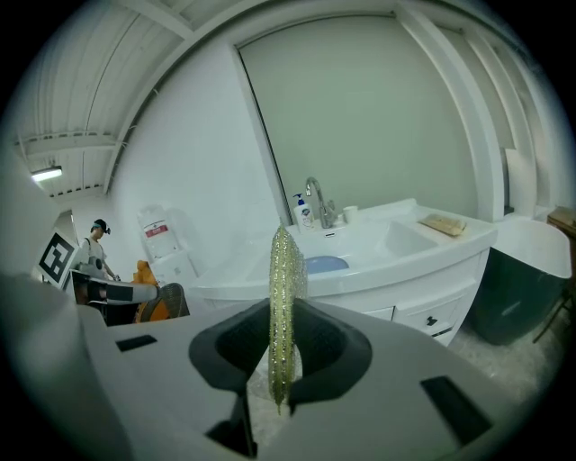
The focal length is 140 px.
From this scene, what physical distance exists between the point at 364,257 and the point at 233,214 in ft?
2.611

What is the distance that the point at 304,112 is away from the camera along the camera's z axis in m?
0.706

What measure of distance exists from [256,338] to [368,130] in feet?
3.407

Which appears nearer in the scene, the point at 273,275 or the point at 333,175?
the point at 273,275

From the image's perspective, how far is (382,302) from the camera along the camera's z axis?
0.274m

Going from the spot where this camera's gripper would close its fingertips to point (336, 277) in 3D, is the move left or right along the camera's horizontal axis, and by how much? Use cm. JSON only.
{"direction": "right", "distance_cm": 11.3}

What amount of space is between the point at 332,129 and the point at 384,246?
0.736 meters

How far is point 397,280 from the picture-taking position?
235 mm

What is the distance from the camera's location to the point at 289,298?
90mm

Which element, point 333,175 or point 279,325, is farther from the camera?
point 333,175

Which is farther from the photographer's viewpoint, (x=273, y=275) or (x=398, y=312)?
(x=398, y=312)

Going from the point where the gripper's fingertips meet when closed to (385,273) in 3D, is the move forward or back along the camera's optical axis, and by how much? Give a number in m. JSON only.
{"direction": "forward", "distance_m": 0.132}

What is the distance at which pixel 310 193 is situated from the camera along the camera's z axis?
532 mm

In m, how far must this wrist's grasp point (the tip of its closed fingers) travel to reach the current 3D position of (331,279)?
0.197

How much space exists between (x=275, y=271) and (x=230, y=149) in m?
0.907

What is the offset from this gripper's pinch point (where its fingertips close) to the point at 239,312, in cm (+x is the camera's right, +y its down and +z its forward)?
(-2.2, 0.0, -2.9)

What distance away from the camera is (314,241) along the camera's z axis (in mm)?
654

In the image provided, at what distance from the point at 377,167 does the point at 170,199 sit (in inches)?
64.48

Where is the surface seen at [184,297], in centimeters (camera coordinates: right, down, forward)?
(-63.9, 41.9, 69.3)

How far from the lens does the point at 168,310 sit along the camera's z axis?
76.1 centimetres

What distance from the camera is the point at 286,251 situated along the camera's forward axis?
0.104 meters

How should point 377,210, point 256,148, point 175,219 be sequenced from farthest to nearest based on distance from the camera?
point 175,219 → point 256,148 → point 377,210

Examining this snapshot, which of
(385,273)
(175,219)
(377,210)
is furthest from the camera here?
(175,219)

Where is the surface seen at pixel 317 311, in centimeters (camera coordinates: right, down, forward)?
(2.1, 5.2, 8.0)

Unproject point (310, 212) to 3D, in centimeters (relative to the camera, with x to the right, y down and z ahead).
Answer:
(12.6, -9.0, 65.5)

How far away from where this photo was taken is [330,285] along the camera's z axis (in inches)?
10.67

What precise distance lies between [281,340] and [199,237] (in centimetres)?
116.4
